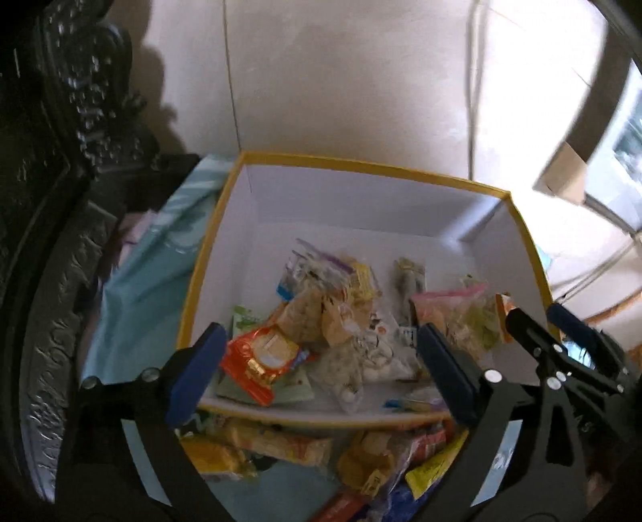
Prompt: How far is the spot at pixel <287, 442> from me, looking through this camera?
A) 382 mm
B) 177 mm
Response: B

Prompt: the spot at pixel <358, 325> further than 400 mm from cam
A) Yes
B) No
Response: B

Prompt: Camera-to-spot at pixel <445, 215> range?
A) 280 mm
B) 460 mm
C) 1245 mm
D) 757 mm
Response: A

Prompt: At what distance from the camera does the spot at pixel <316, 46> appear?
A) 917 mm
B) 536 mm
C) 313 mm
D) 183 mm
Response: D

